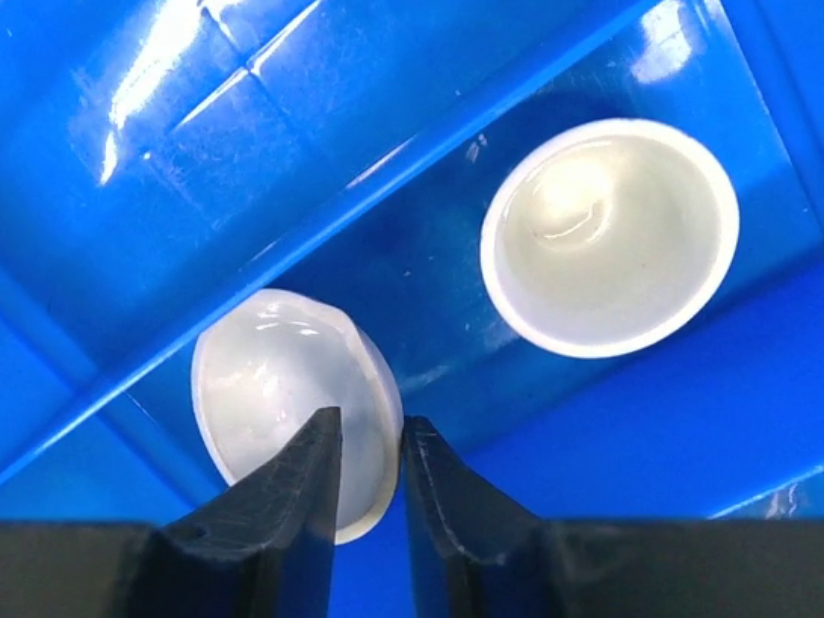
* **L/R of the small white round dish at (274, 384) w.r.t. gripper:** left
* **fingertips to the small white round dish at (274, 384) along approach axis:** 11 millimeters
